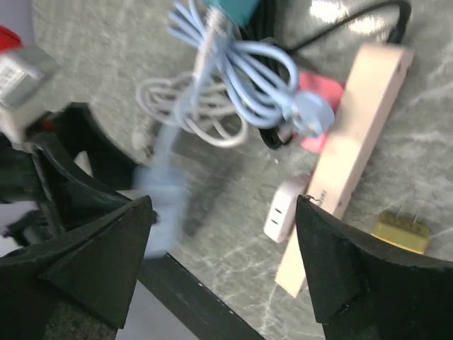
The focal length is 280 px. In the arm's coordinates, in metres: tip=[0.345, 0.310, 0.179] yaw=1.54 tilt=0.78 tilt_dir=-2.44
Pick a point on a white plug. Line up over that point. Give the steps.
White plug: at (280, 219)
Spot straight below the gripper: (308, 150)
Offset right in the image ≈ -0.010 m
Offset up in the image ≈ -0.060 m
Image right, in the arm's axes = (cos(yaw), sin(yaw)) = (cos(1.54), sin(1.54)) = (0.031, 1.000)
Image up, in the arm's axes = (-sin(yaw), cos(yaw)) = (-1.000, 0.031)
Move = offset right × image right + offset up × image up = -0.010 × (0.031, 1.000) + (-0.060) × (-1.000, 0.031) = (0.060, -0.012) m
New position = tip + move = (0.345, 0.310) + (0.060, -0.012) = (0.405, 0.298) m
Length of the move = √(0.060² + (-0.012)²) = 0.061 m
Lined up to begin with (within 0.02 m)? 0.061 ≥ 0.02, so no
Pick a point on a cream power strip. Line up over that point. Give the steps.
Cream power strip: at (378, 72)
Spot straight below the gripper: (308, 150)
Offset right in the image ≈ 0.050 m
Offset up in the image ≈ 0.068 m
Image right, in the arm's axes = (cos(yaw), sin(yaw)) = (cos(1.54), sin(1.54)) = (0.031, 1.000)
Image up, in the arm's axes = (-sin(yaw), cos(yaw)) = (-1.000, 0.031)
Move = offset right × image right + offset up × image up = 0.050 × (0.031, 1.000) + 0.068 × (-1.000, 0.031) = (-0.066, 0.052) m
New position = tip + move = (0.345, 0.310) + (-0.066, 0.052) = (0.279, 0.362) m
Length of the move = √((-0.066)² + 0.052²) = 0.084 m
Lined up to begin with (within 0.02 m)? 0.084 ≥ 0.02, so no
